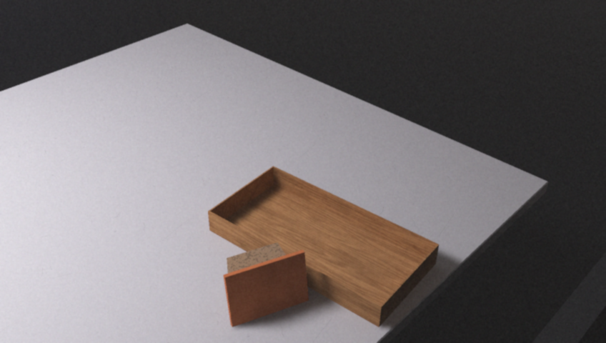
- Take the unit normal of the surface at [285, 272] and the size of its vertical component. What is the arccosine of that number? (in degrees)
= 79
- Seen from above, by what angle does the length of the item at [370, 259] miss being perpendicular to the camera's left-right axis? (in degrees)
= 52
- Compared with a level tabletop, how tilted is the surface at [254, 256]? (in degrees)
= 0
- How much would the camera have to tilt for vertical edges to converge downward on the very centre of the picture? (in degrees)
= 54
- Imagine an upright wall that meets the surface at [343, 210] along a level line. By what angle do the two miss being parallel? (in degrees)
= 0
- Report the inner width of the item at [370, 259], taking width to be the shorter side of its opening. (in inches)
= 7
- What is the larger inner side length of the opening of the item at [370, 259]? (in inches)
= 15
